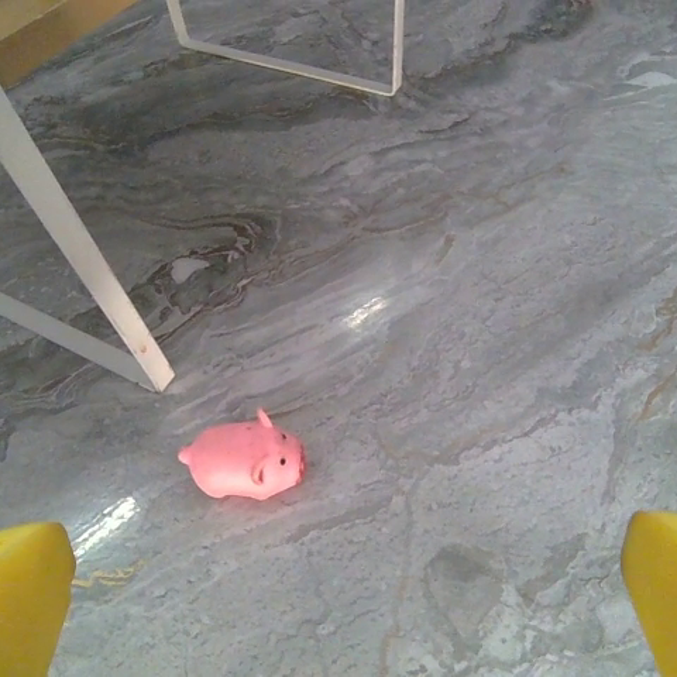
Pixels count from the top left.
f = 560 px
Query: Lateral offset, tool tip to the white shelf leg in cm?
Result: Left: 9.6 cm.
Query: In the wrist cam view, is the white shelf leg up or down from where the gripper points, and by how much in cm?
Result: Up: 3.2 cm.
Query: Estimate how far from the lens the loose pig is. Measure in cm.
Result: About 22.0 cm.
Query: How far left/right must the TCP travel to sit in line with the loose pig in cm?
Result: Left: 3.9 cm.
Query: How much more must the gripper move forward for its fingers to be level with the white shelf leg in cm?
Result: About 10.9 cm.
